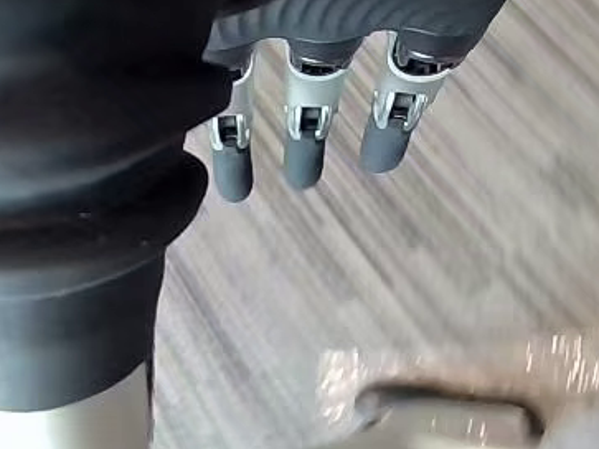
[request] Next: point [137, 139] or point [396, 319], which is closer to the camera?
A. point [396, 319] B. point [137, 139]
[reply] B
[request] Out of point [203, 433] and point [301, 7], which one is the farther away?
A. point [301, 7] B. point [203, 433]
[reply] B
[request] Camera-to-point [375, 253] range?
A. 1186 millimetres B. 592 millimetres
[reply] B
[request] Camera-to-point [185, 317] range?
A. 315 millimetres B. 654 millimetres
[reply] B
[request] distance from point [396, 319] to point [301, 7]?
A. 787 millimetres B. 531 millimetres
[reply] B
